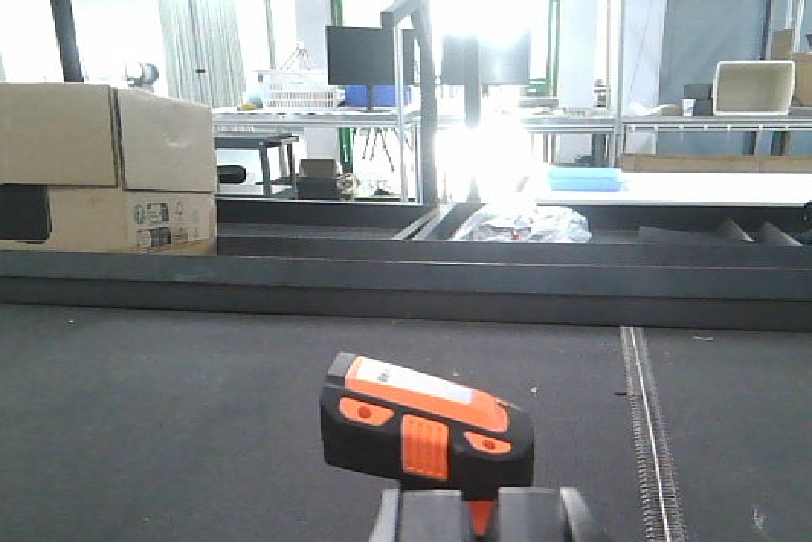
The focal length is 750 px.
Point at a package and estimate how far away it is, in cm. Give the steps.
Position in the image: (109, 168)
Endpoints: (100, 250), (104, 85)
Span in the image = √((104 − 100)² + (250 − 85)²) = 165 px
Actual span ≈ 21.6 cm
Distance from the camera = focal length × actual span ÷ span in the image = 750 × 21.6 ÷ 165 = 98.2 cm
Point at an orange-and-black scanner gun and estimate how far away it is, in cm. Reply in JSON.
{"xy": [425, 431], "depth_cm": 33.4}
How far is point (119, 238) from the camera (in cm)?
103.2
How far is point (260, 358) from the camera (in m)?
0.857
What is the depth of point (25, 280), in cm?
103.3
